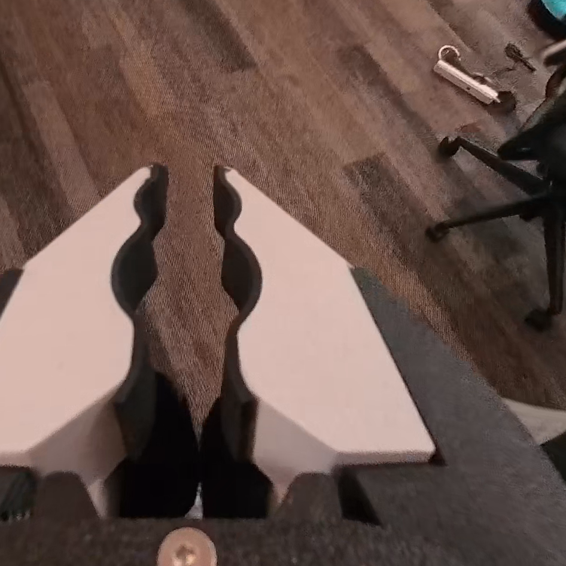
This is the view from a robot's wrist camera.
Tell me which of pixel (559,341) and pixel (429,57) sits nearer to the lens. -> Pixel (559,341).
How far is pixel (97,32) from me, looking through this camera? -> 1.56 m.
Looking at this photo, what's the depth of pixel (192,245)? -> 1.37 m.
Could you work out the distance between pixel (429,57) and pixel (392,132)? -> 0.51 m.
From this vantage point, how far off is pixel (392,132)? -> 1.82 m.
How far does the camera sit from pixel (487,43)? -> 2.23 m.
